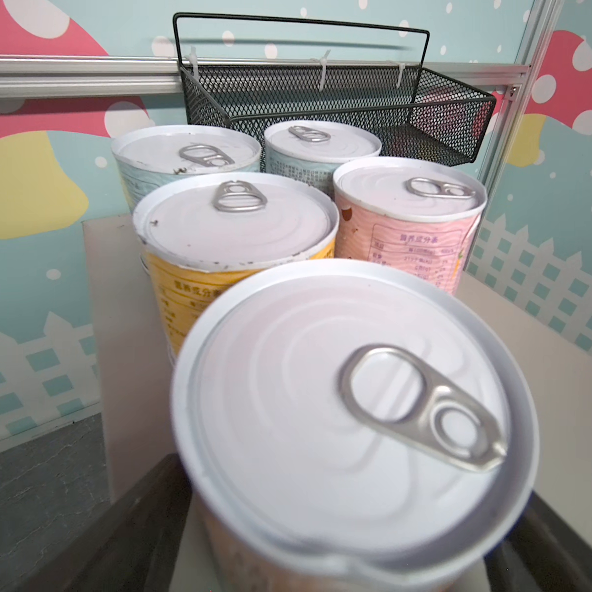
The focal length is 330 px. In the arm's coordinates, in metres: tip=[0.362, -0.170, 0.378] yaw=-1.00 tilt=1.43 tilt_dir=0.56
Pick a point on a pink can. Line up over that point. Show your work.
Pink can: at (409, 204)
Going straight down, the gripper lands at: (326, 476)
Gap right in the picture ≈ 0.036 m
Gap up in the picture ≈ 0.095 m
Picture right, in the arm's axes = (cos(yaw), sin(yaw)) = (cos(-1.00), sin(-1.00)) = (0.540, -0.841)
Picture up, in the arm's axes = (-sin(yaw), cos(yaw)) = (0.841, 0.540)
Move = gap right × picture right + gap up × picture up = 0.036 × (0.540, -0.841) + 0.095 × (0.841, 0.540) = (0.099, 0.021) m
Goal = tip + move = (0.362, -0.170) + (0.099, 0.021) = (0.461, -0.149) m
Distance to move = √(0.099² + 0.021²) = 0.101 m
Lined up before moving (within 0.02 m)? 0.101 ≥ 0.02, so no
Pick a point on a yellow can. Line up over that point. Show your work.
Yellow can: at (222, 227)
Going straight down, the gripper lands at: (326, 476)
Gap right in the picture ≈ -0.040 m
Gap up in the picture ≈ 0.063 m
Picture right, in the arm's axes = (cos(yaw), sin(yaw)) = (cos(-1.00), sin(-1.00)) = (0.540, -0.841)
Picture up, in the arm's axes = (-sin(yaw), cos(yaw)) = (0.841, 0.540)
Move = gap right × picture right + gap up × picture up = -0.040 × (0.540, -0.841) + 0.063 × (0.841, 0.540) = (0.031, 0.068) m
Goal = tip + move = (0.362, -0.170) + (0.031, 0.068) = (0.393, -0.102) m
Distance to move = √(0.031² + 0.068²) = 0.075 m
Lined up before moving (within 0.02 m)? 0.075 ≥ 0.02, so no
